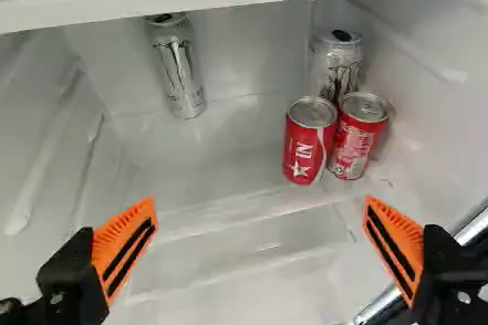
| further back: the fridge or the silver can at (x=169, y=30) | the silver can |
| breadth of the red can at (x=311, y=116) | 5.5cm |
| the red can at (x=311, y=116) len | 10.8cm |
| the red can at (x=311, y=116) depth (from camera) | 28.5cm |
